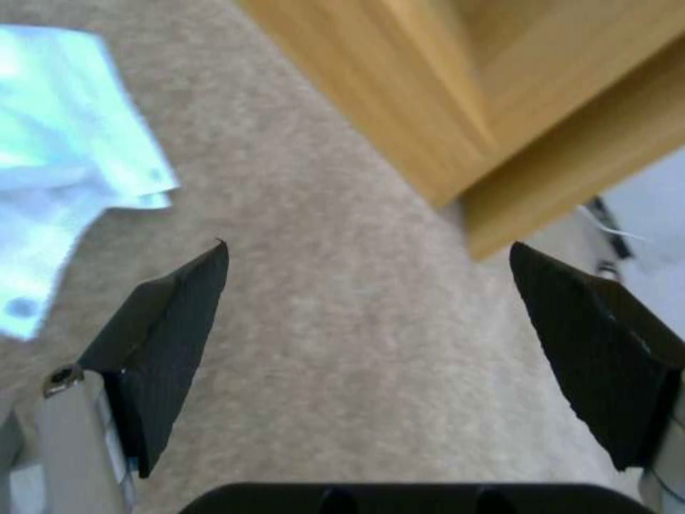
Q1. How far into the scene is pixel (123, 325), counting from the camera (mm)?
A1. 78

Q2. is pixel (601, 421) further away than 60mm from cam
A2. Yep.

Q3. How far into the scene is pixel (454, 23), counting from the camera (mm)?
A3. 426

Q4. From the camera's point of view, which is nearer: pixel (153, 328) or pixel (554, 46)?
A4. pixel (153, 328)

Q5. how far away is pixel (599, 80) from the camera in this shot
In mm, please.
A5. 335

